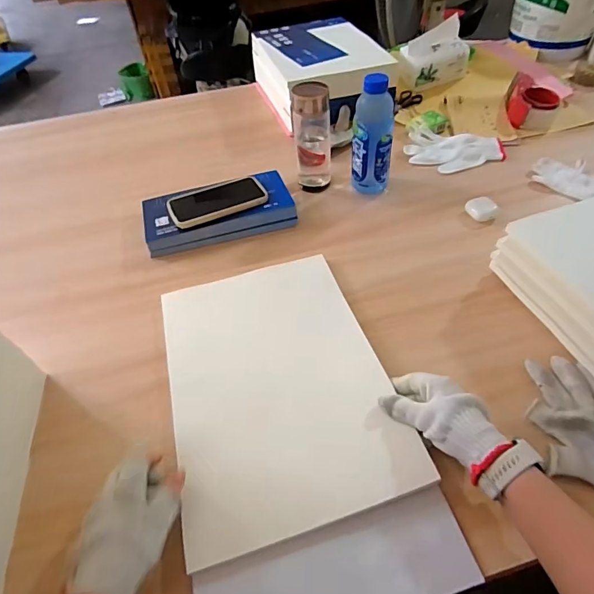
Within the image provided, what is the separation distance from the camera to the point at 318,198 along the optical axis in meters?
0.793

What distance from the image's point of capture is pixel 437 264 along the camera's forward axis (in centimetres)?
65.9

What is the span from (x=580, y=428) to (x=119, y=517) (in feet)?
1.564

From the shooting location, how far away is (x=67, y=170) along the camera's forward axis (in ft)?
2.938

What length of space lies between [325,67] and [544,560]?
933 mm

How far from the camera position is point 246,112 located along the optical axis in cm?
103.5

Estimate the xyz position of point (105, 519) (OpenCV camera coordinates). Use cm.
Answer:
(-16.6, 19.3, 36.9)

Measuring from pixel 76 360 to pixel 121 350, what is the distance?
59 mm

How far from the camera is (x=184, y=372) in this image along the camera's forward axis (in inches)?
21.29

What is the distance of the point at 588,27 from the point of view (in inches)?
42.16

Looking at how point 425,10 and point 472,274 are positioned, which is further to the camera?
point 425,10

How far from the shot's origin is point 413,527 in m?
0.413

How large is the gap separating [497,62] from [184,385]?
108.8 cm

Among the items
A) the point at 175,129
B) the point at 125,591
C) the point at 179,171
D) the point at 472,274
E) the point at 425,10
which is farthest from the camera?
the point at 425,10

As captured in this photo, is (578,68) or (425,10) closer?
(578,68)

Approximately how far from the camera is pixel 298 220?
2.436 feet

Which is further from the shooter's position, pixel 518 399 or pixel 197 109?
pixel 197 109

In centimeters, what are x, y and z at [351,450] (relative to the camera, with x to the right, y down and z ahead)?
(6.0, 16.8, 46.2)

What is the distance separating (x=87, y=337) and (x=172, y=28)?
1.793 metres

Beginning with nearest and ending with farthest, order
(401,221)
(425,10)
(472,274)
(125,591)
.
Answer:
1. (125,591)
2. (472,274)
3. (401,221)
4. (425,10)

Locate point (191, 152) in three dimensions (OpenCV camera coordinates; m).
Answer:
(-0.236, -0.324, 0.920)

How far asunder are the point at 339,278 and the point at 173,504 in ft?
1.261

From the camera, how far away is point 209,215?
2.320ft
